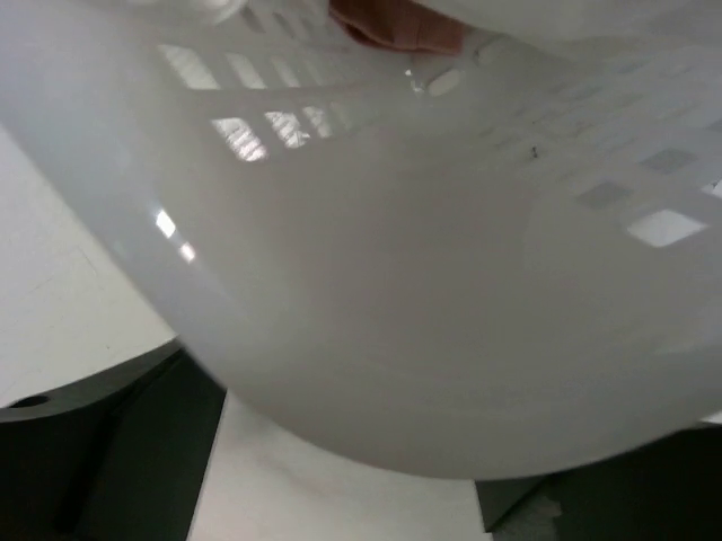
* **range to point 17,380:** 17.1 centimetres
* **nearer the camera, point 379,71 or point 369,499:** point 379,71
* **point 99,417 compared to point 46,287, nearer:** point 99,417
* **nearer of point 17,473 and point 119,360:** point 17,473
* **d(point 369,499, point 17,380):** 14.6 centimetres
